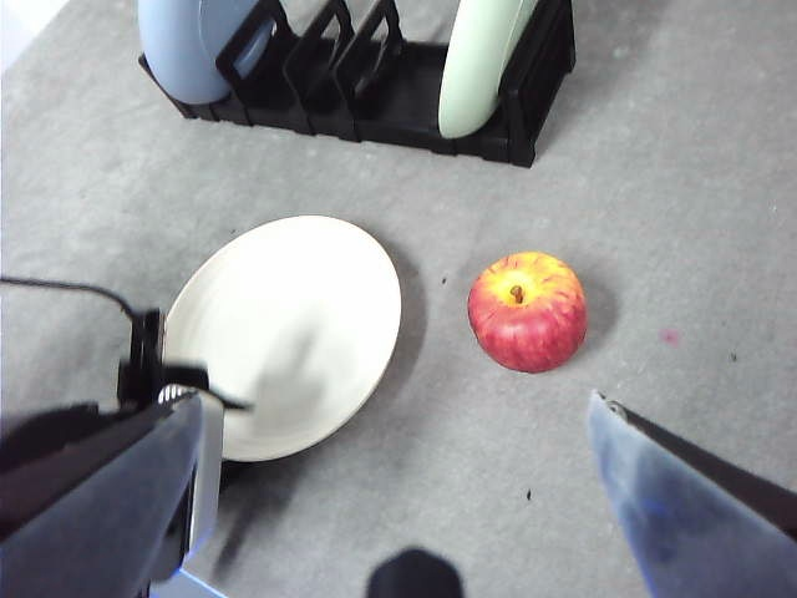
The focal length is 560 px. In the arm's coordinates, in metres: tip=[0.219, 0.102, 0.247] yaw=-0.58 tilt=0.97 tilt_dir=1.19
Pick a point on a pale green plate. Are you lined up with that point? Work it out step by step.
Pale green plate: pixel (480, 61)
Spot straight below the gripper: (516, 556)
Gap right in the image: about 0.017 m (measured in the arm's xy plane; from this camera angle, the point appears left of the landing spot)
Gap up in the image: about 0.262 m
Image right, in the arm's axes = (cos(yaw), sin(yaw)) = (cos(-0.58), sin(-0.58)) = (0.836, -0.548)
Image up, in the arm's axes = (-sin(yaw), cos(yaw)) = (0.548, 0.836)
Move = gap right * image right + gap up * image up = 0.017 * (0.836, -0.548) + 0.262 * (0.548, 0.836) = (0.158, 0.210) m
New position = tip + move = (0.219, 0.102) + (0.158, 0.210) = (0.377, 0.312) m
Length of the move = sqrt(0.158^2 + 0.210^2) = 0.263 m
Lined up (within 0.02 m)? 0.263 >= 0.02, so no
